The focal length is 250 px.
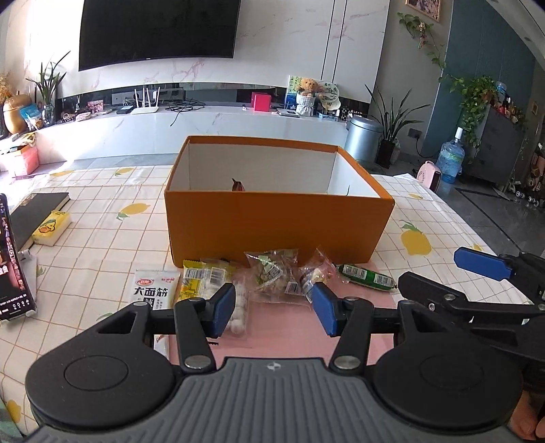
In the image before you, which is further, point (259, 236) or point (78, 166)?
point (78, 166)

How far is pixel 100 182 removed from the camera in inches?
18.45

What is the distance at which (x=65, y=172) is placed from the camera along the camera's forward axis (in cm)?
49.2

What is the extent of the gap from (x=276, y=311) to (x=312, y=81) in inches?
70.88

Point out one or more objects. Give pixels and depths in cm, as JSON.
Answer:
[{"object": "orange box", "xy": [276, 225], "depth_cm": 29.7}]

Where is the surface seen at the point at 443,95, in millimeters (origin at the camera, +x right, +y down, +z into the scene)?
(1645, -1281, 1802)

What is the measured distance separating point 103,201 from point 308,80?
1.70m

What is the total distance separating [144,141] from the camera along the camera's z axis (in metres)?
1.51

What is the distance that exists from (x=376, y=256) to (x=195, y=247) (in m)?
0.28

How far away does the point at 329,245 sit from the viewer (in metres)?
0.33

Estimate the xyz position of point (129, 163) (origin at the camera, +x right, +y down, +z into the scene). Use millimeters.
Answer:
(-940, -421, 1440)

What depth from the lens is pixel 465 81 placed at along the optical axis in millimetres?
1612

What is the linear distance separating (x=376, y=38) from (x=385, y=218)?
6.562ft

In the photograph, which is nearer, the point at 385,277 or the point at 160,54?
the point at 385,277

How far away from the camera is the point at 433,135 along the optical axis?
2.09 m

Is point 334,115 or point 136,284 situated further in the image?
point 334,115

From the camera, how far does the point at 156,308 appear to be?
0.817 feet

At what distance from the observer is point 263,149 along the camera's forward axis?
0.45 meters
